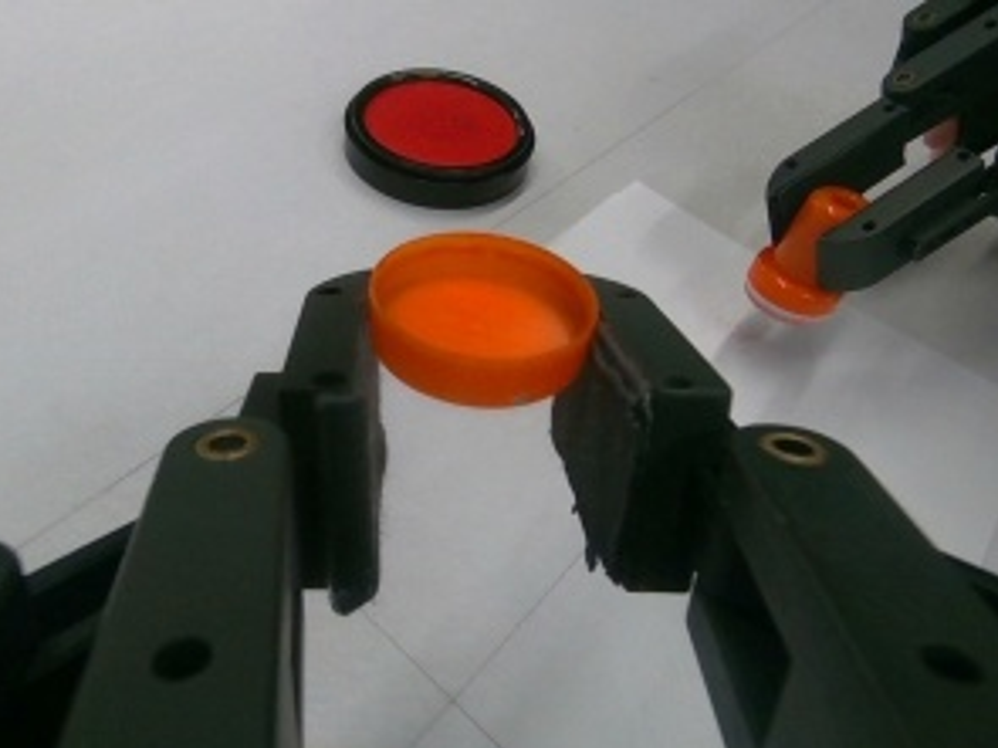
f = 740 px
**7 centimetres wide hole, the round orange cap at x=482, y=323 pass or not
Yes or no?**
Yes.

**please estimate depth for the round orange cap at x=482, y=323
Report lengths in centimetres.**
I'd estimate 10.7 centimetres.

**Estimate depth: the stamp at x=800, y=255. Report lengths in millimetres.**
Looks like 199 millimetres.

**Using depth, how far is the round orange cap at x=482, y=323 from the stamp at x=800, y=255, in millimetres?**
It's about 135 millimetres.

